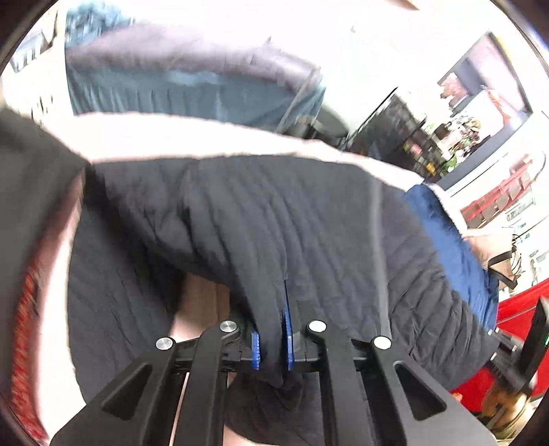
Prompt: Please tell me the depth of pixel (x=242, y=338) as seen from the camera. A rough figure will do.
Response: 75 mm

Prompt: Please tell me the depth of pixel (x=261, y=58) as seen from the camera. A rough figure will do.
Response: 655 mm

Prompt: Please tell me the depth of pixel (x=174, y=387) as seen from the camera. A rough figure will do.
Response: 52 mm

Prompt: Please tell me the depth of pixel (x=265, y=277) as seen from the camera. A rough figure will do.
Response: 93 mm

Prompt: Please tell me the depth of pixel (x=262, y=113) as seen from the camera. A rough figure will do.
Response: 867 mm

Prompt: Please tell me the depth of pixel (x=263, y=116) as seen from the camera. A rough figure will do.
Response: 883 mm

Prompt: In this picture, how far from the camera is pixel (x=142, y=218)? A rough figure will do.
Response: 111 mm

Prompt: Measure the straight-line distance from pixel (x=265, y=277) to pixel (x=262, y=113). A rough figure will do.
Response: 958 mm

